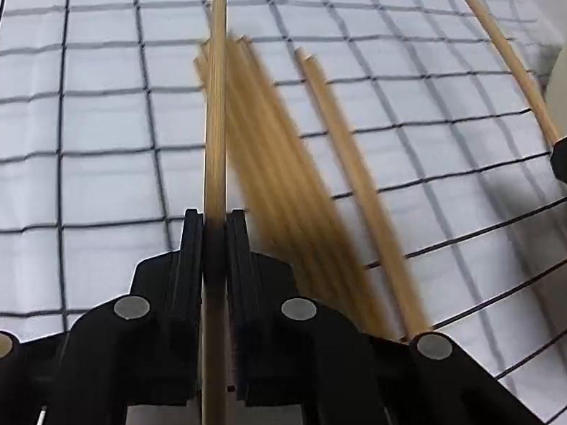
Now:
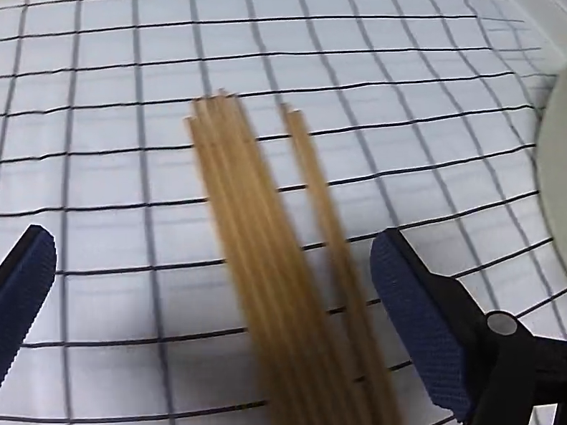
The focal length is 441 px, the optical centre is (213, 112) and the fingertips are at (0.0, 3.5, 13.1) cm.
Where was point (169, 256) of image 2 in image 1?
[181, 205]
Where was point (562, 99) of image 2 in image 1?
out of view
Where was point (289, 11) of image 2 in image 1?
out of view
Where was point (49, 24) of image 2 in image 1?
out of view
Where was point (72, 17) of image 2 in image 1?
out of view
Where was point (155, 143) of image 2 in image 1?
[160, 84]
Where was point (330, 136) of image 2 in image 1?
[346, 85]
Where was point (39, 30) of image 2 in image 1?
out of view
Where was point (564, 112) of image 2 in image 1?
out of view
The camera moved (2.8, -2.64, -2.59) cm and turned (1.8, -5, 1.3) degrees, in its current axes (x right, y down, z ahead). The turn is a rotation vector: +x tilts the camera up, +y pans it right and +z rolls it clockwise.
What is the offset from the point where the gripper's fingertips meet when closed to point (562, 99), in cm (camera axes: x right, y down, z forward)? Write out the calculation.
Same point in image 1: out of view, so can't triangulate
Depth by eye: about 23.2 cm
Right of the camera: about 23.9 cm
Down from the camera: about -0.9 cm
Offset = (right, down, depth) - fingertips = (23.9, -0.9, 23.2) - (0.0, 3.5, 13.1) = (23.9, -4.4, 10.1) cm
Between the fingers? no
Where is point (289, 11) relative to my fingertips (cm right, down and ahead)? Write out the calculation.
Same point in image 1: out of view, so can't triangulate
Depth by eye: about 35.9 cm
Right of the camera: about 6.4 cm
Down from the camera: about -8.4 cm
Offset = (right, down, depth) - fingertips = (6.4, -8.4, 35.9) - (0.0, 3.5, 13.1) = (6.4, -11.9, 22.8) cm
Between the fingers? no
